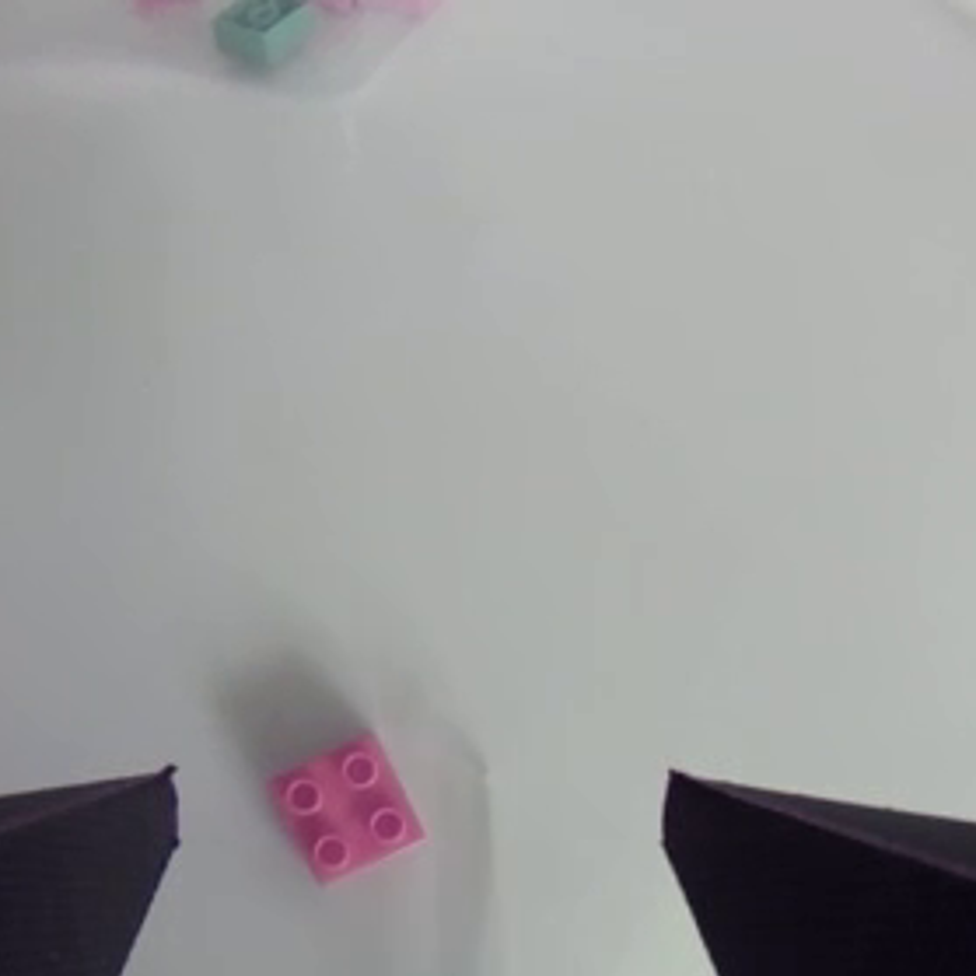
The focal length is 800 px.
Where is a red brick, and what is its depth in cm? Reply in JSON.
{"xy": [348, 806], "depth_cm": 20.6}
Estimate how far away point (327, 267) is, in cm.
26.2
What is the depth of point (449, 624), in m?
0.231
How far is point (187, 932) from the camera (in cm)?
20.7
